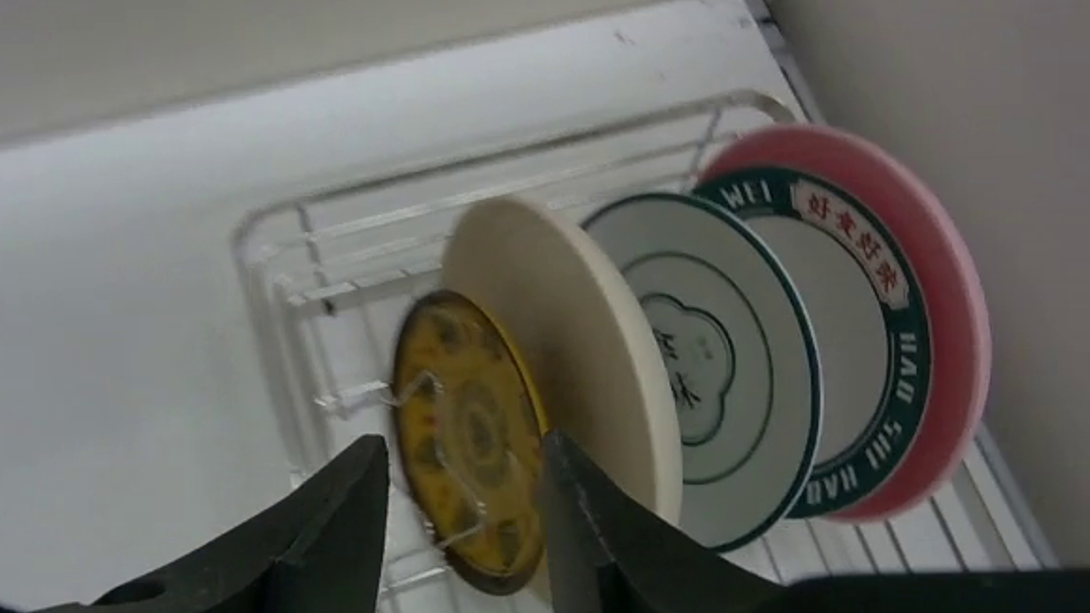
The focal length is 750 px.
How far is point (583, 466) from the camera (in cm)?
11.7
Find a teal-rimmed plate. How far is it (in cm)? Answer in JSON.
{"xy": [719, 298], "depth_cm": 34.2}
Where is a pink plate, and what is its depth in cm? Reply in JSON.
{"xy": [853, 165], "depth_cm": 31.7}
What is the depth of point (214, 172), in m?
0.474
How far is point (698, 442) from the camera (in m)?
0.362
